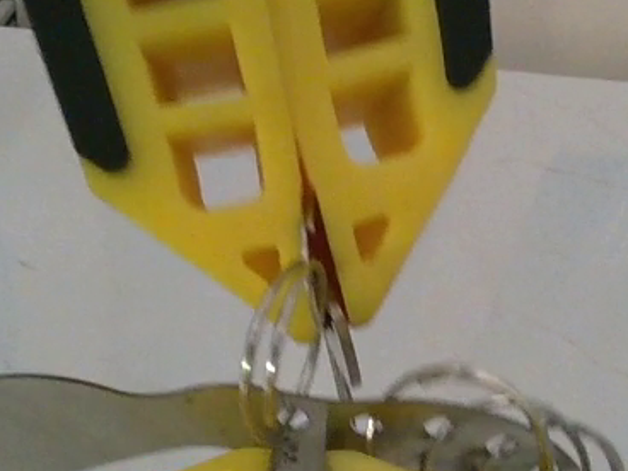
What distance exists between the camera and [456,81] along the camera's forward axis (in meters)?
0.083

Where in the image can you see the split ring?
(290, 335)

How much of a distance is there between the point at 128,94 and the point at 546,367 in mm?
296

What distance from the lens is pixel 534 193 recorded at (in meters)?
0.466

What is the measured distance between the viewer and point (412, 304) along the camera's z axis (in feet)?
1.154

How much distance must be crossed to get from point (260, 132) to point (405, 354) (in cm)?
25.5

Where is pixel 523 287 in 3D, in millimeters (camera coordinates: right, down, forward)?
(116, 29, 378)

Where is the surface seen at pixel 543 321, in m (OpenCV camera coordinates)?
(0.120, 0.045, 0.356)

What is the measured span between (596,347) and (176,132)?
0.318m

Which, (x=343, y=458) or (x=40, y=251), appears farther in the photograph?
(x=40, y=251)

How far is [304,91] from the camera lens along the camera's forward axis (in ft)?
0.265

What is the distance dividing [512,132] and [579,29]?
0.250 meters

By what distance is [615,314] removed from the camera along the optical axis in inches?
14.58

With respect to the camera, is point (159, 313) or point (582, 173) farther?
point (582, 173)

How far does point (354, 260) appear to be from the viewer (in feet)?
0.290

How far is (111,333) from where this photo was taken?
0.304 metres

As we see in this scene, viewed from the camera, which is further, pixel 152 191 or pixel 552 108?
pixel 552 108

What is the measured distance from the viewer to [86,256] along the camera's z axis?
34.3cm
